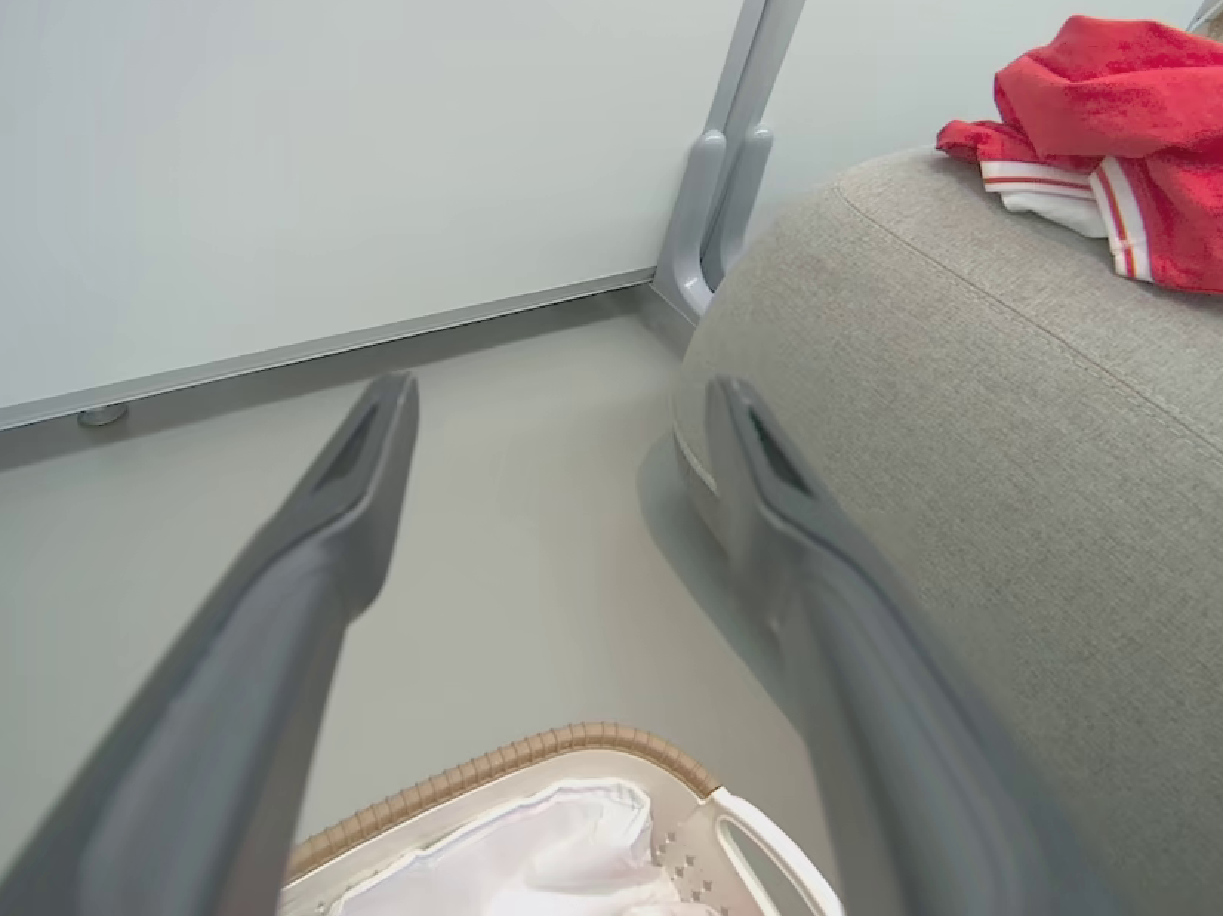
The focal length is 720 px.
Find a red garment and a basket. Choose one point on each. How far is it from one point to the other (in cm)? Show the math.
Red garment: at (1140, 107), depth ≈ 32.3 cm
Basket: at (588, 751), depth ≈ 33.3 cm
Offset across the image ≈ 39.5 cm
Depth offset = 33.3 - 32.3 = 1.0 cm
Straight-line distance = √(offset across the image² + depth offset²) = √(39.5² + 1.0²) = 39.5 cm
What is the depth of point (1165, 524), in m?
0.292
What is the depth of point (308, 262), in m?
0.562
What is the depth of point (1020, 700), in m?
0.344
